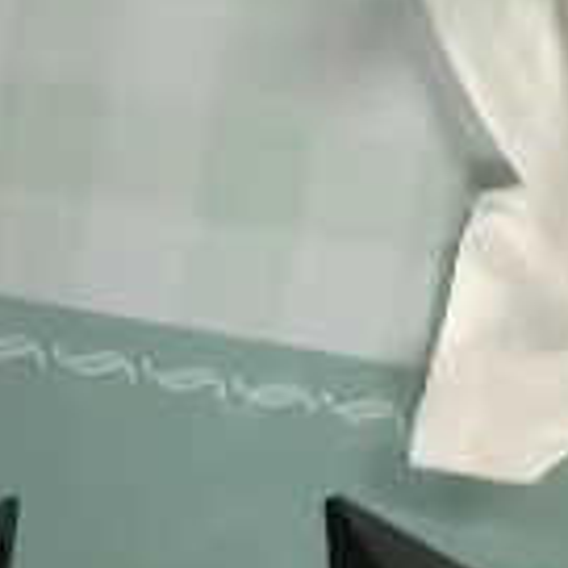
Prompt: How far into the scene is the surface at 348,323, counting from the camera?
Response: Approx. 14.7 inches

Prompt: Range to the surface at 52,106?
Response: Approx. 14.1 inches

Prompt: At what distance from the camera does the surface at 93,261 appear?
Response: Approx. 14.3 inches

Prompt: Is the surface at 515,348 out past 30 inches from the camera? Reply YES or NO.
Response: NO

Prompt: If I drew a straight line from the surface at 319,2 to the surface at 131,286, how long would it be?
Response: Approx. 4.9 inches

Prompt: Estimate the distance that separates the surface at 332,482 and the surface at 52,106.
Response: Approx. 7.1 inches

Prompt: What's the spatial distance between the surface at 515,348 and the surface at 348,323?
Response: Approx. 2.5 inches

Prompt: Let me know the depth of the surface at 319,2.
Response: Approx. 14.2 inches

